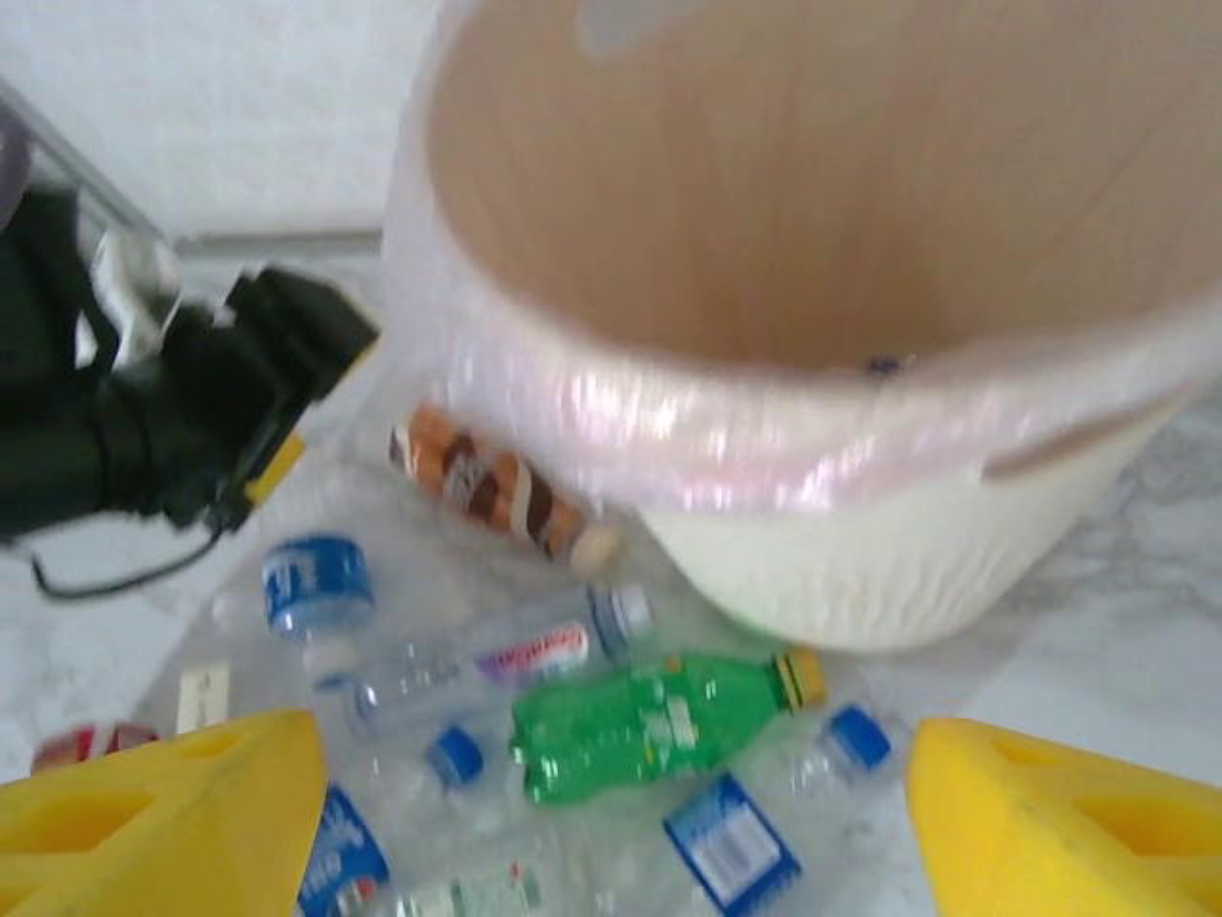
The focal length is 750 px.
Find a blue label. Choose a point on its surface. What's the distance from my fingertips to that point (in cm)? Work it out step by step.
Where the fingertips would meet: pixel (615, 754), depth ≈ 9.3 cm
Blue label: pixel (736, 854), depth ≈ 33.2 cm
Ahead = object depth − fingertip depth = 33.2 − 9.3 = 23.9 cm
Right of the fingertips ≈ 5.5 cm
Down from the fingertips ≈ 13.7 cm
Distance = √(ahead² + right² + down²) = √(23.9² + 5.5² + 13.7²) = 28.1 cm
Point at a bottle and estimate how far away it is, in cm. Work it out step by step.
Location: (669, 717)
Edges: (515, 754), (824, 681)
Size in the image = √((824 − 515)² + (754 − 681)²) = 318 px
Real size ≈ 16.1 cm
Distance = focal length × real size / size in the image = 750 × 16.1 / 318 = 38.0 cm
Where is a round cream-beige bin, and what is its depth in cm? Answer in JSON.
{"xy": [659, 249], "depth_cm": 39.4}
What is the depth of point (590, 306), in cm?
36.1
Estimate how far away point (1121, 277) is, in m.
0.307
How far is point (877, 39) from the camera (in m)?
0.333
